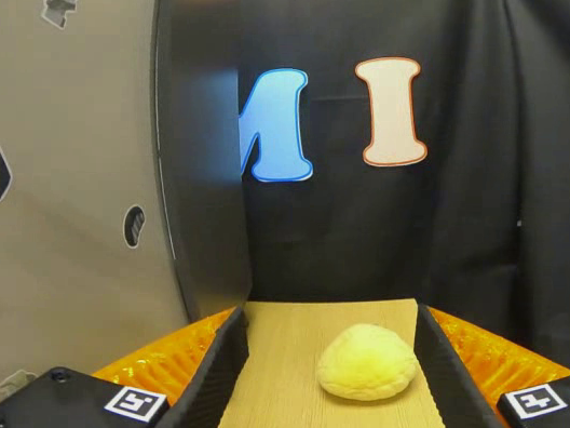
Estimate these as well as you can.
Operator: How far is the spot at (77, 188) from me, looking through this camera? Round it. Don't use digits.
Robot: Twenty-four centimetres.
Operator: How far is the spot at (483, 63) from me, looking through this camera? Round it. Don't use digits.
Robot: Sixty-eight centimetres.
Operator: How far is the spot at (436, 356) from me, looking through this camera? Round it. Don't use digits.
Robot: Eleven centimetres.
